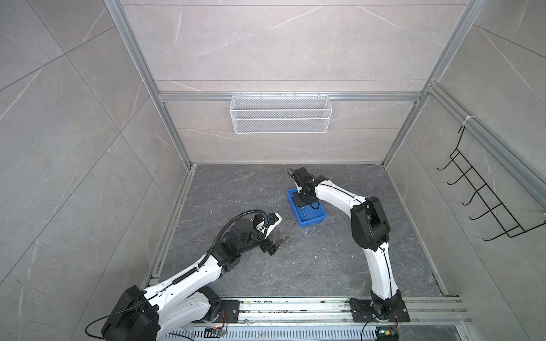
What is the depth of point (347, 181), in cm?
115.4
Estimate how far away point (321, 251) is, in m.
0.90
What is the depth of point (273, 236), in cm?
94.4
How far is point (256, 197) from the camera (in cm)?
108.5
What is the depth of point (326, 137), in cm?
113.7
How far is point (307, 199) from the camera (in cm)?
85.0
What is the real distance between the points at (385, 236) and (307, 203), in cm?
37.2
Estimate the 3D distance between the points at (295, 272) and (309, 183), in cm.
37.6
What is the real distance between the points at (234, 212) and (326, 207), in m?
0.46
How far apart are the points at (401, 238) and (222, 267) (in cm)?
80.5
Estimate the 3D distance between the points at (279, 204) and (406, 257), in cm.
60.4
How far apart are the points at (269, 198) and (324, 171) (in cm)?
36.8
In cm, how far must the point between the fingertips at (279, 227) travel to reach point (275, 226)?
10.7
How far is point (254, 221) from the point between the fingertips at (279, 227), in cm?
11.3
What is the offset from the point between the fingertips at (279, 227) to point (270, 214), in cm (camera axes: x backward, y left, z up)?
11.9, 3.1, 6.8
